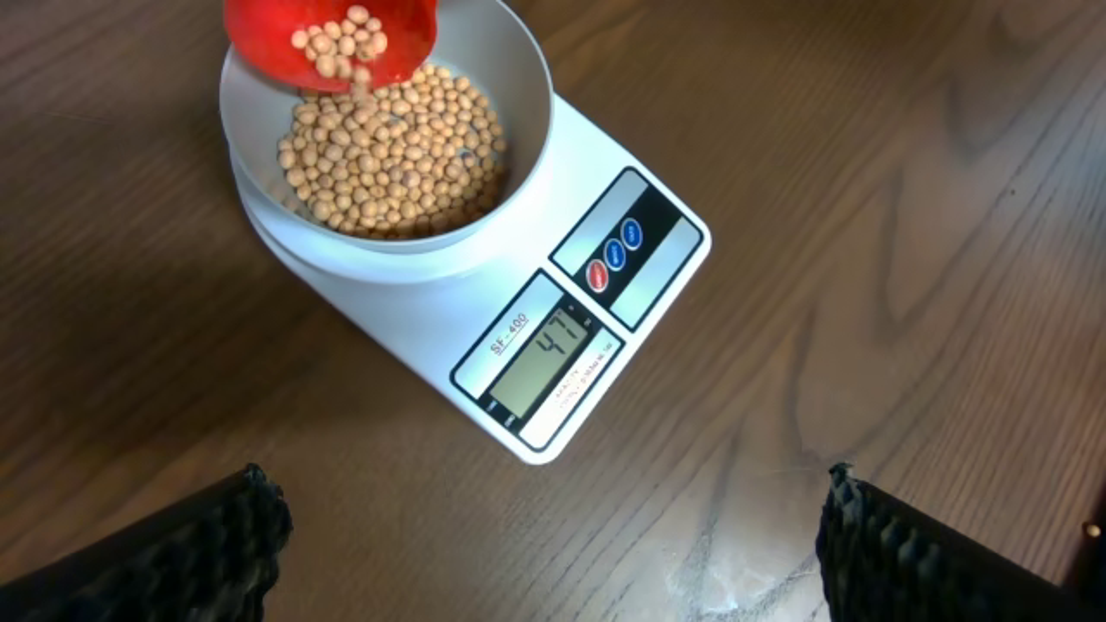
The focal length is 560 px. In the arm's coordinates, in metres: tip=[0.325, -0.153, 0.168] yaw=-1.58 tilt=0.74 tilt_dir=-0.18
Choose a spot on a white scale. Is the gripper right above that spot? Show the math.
White scale: at (521, 330)
Going straight down, the gripper lands at: (497, 482)
Offset right in the picture ≈ 0.006 m
Offset up in the picture ≈ 0.068 m
Picture right, in the arm's axes = (cos(yaw), sin(yaw)) = (cos(-1.58), sin(-1.58)) = (-0.009, -1.000)
Picture up, in the arm's axes = (-sin(yaw), cos(yaw)) = (1.000, -0.009)
Move = offset right × picture right + offset up × picture up = 0.006 × (-0.009, -1.000) + 0.068 × (1.000, -0.009) = (0.068, -0.007) m
New position = tip + move = (0.325, -0.153) + (0.068, -0.007) = (0.393, -0.160) m
Length of the move = √(0.068² + (-0.007)²) = 0.068 m
Lined up (within 0.02 m)? 0.068 ≥ 0.02, so no
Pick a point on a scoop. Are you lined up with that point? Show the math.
Scoop: at (270, 25)
Going straight down, the gripper lands at: (497, 482)
Offset right in the picture ≈ -0.090 m
Offset up in the picture ≈ 0.152 m
Picture right, in the arm's axes = (cos(yaw), sin(yaw)) = (cos(-1.58), sin(-1.58)) = (-0.009, -1.000)
Picture up, in the arm's axes = (-sin(yaw), cos(yaw)) = (1.000, -0.009)
Move = offset right × picture right + offset up × picture up = -0.090 × (-0.009, -1.000) + 0.152 × (1.000, -0.009) = (0.153, 0.089) m
New position = tip + move = (0.325, -0.153) + (0.153, 0.089) = (0.478, -0.064) m
Length of the move = √(0.153² + 0.089²) = 0.177 m
Lined up (within 0.02 m)? 0.177 ≥ 0.02, so no
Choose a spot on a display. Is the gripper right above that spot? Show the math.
Display: at (550, 348)
Going straight down, the gripper lands at: (497, 482)
Offset right in the picture ≈ 0.020 m
Offset up in the picture ≈ 0.061 m
Picture right, in the arm's axes = (cos(yaw), sin(yaw)) = (cos(-1.58), sin(-1.58)) = (-0.009, -1.000)
Picture up, in the arm's axes = (-sin(yaw), cos(yaw)) = (1.000, -0.009)
Move = offset right × picture right + offset up × picture up = 0.020 × (-0.009, -1.000) + 0.061 × (1.000, -0.009) = (0.061, -0.021) m
New position = tip + move = (0.325, -0.153) + (0.061, -0.021) = (0.386, -0.174) m
Length of the move = √(0.061² + (-0.021)²) = 0.065 m
Lined up (within 0.02 m)? 0.065 ≥ 0.02, so no
